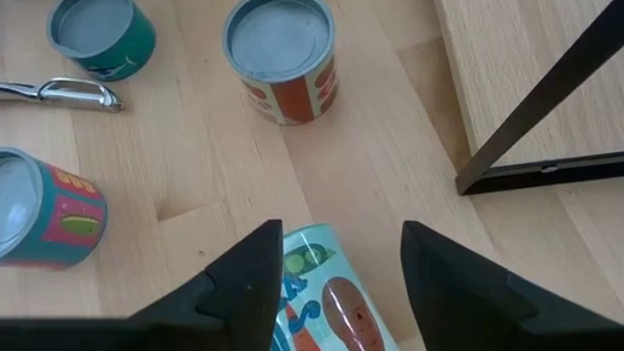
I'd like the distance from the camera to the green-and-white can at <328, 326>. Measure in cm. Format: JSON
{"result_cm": 16.6}
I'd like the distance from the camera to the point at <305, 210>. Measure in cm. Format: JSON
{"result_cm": 24.4}
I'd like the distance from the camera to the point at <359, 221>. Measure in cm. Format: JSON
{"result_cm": 23.8}
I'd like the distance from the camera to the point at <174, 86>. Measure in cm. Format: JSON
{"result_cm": 28.0}
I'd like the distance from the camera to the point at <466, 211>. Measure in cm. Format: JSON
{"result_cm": 23.3}
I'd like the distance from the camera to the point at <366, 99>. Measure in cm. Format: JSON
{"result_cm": 26.1}
